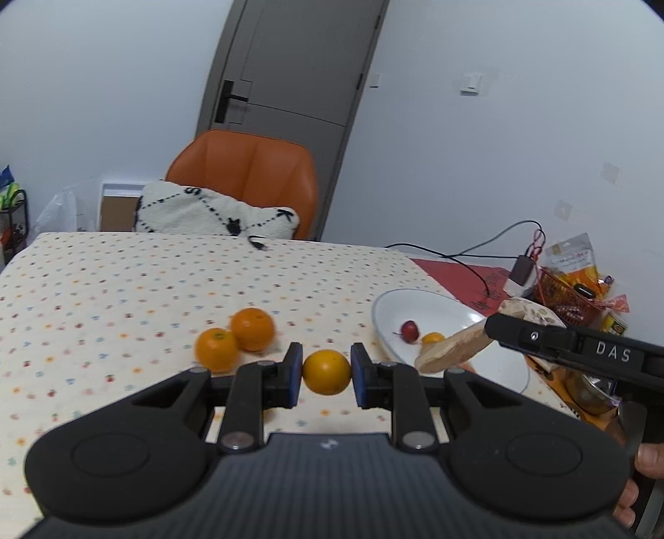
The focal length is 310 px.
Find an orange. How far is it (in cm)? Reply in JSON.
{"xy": [326, 372], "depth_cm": 13.2}
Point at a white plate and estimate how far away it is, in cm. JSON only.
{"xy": [431, 304], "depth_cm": 41.5}
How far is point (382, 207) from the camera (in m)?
1.520
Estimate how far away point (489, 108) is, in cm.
92.4
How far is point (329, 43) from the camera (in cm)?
141.2
